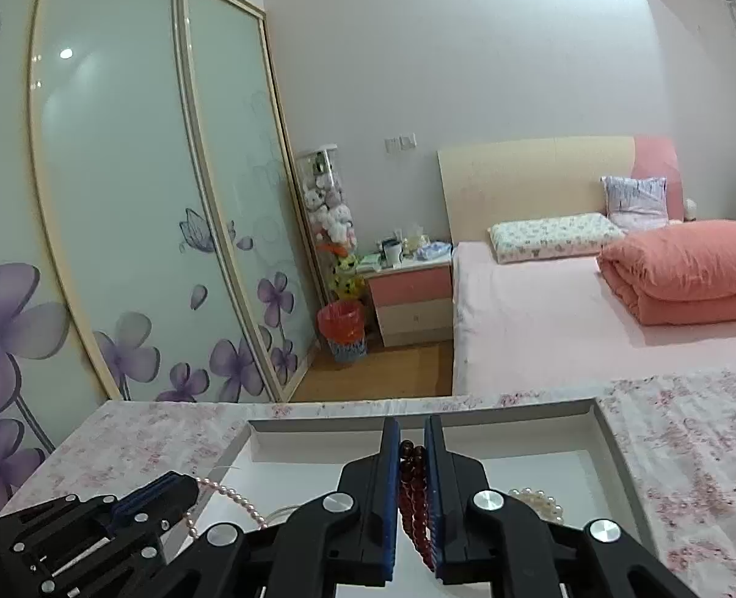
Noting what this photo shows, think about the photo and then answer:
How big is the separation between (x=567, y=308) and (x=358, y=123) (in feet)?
5.217

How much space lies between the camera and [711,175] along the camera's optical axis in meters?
1.564

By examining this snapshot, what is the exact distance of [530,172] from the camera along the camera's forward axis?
1870 millimetres

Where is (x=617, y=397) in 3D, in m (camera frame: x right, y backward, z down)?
(0.237, -0.294, 0.091)

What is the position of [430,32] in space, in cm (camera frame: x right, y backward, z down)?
(30.6, -176.8, -156.5)

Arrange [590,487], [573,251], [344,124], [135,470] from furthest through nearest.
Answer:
1. [344,124]
2. [573,251]
3. [135,470]
4. [590,487]

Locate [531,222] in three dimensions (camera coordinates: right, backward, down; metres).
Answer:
(0.861, -1.854, -0.424)

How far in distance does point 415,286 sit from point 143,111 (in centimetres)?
153.8

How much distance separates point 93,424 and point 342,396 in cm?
137.2

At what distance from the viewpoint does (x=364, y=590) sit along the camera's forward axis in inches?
7.37

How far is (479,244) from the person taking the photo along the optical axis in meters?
1.994

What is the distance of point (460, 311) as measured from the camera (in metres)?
1.321

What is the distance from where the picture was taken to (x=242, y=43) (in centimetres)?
170.0

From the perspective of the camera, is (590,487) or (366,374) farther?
(366,374)

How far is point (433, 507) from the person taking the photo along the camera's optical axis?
0.244 ft

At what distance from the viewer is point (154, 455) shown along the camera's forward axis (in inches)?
14.94

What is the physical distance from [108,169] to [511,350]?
54.55 inches

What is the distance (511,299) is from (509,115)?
121.9cm

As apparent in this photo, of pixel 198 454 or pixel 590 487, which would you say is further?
pixel 198 454

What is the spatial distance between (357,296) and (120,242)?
54.78 inches

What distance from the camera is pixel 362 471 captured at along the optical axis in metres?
0.091

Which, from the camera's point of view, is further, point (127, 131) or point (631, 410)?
point (127, 131)

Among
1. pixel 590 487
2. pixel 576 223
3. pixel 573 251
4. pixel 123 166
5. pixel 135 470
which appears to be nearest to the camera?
pixel 590 487
